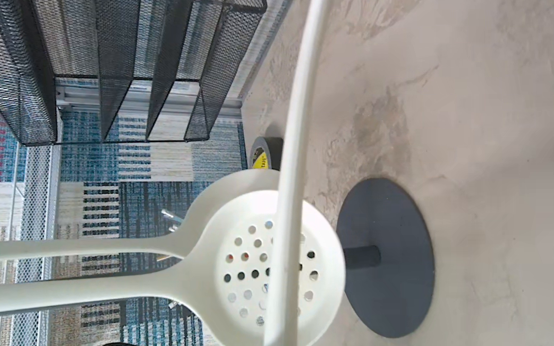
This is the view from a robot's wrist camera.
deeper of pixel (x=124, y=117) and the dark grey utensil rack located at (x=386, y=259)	pixel (x=124, y=117)
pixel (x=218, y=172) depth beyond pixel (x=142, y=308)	143 millimetres
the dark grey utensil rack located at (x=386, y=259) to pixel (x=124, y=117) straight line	619 millimetres
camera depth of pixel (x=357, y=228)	374 millimetres
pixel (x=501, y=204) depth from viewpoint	235 millimetres
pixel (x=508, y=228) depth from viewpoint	230 millimetres
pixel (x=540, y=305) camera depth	212 millimetres
